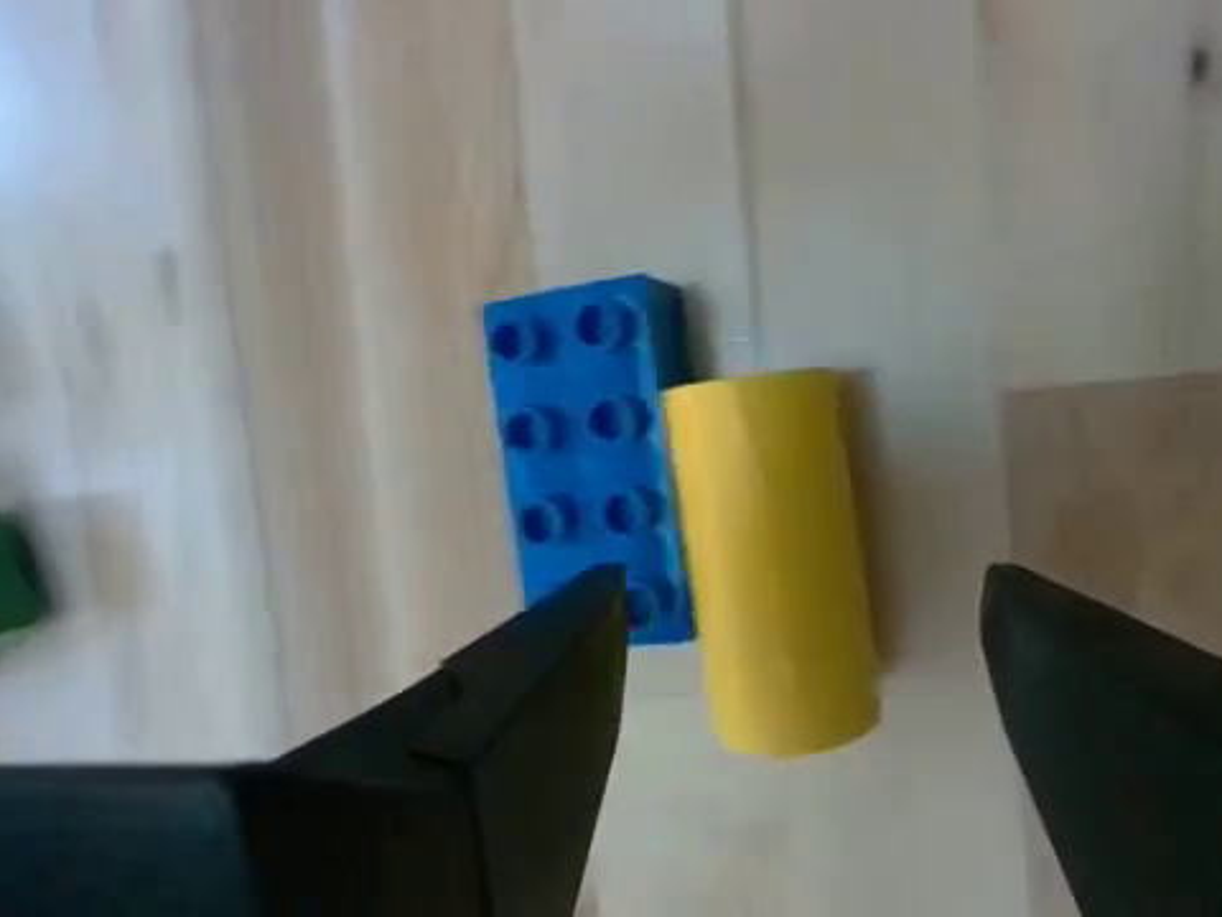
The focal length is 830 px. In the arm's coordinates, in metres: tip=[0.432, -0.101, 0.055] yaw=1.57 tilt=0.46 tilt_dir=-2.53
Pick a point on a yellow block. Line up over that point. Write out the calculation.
Yellow block: at (754, 429)
Going straight down, the gripper lands at: (839, 589)
Error right in the picture ≈ -0.012 m
Error up in the picture ≈ 0.025 m
Picture right, in the arm's axes = (cos(yaw), sin(yaw)) = (cos(1.57), sin(1.57)) = (0.001, 1.000)
Picture up, in the arm's axes = (-sin(yaw), cos(yaw)) = (-1.000, 0.001)
Move = error right × picture right + error up × picture up = -0.012 × (0.001, 1.000) + 0.025 × (-1.000, 0.001) = (-0.025, -0.012) m
Target = tip + move = (0.432, -0.101) + (-0.025, -0.012) = (0.407, -0.113) m
Length of the move = √((-0.025)² + (-0.012)²) = 0.028 m
Already lined up (within 0.02 m)? 0.028 ≥ 0.02, so no
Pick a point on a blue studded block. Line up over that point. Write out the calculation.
Blue studded block: at (589, 352)
Going straight down, the gripper lands at: (839, 589)
Error right in the picture ≈ -0.042 m
Error up in the picture ≈ 0.039 m
Picture right, in the arm's axes = (cos(yaw), sin(yaw)) = (cos(1.57), sin(1.57)) = (0.001, 1.000)
Picture up, in the arm's axes = (-sin(yaw), cos(yaw)) = (-1.000, 0.001)
Move = error right × picture right + error up × picture up = -0.042 × (0.001, 1.000) + 0.039 × (-1.000, 0.001) = (-0.039, -0.042) m
Target = tip + move = (0.432, -0.101) + (-0.039, -0.042) = (0.393, -0.143) m
Length of the move = √((-0.039)² + (-0.042)²) = 0.057 m
Already lined up (within 0.02 m)? 0.057 ≥ 0.02, so no
